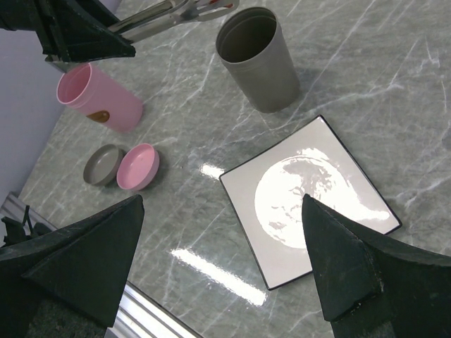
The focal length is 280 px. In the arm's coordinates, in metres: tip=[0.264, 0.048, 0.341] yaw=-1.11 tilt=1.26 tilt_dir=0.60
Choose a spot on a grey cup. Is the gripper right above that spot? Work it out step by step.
Grey cup: pixel (251, 46)
Going straight down, the gripper lands at: (316, 246)
Error right in the image: about -0.063 m
Error up in the image: about 0.341 m
Image right, in the arm's axes = (cos(yaw), sin(yaw)) = (cos(-1.11), sin(-1.11)) = (0.445, -0.896)
Image up, in the arm's axes = (-sin(yaw), cos(yaw)) = (0.896, 0.445)
Move = error right * image right + error up * image up = -0.063 * (0.445, -0.896) + 0.341 * (0.896, 0.445) = (0.278, 0.208) m
Goal = tip + move = (0.264, 0.048) + (0.278, 0.208) = (0.542, 0.256) m
Length of the move = sqrt(0.278^2 + 0.208^2) = 0.347 m
Lined up (within 0.02 m)? 0.347 >= 0.02, so no
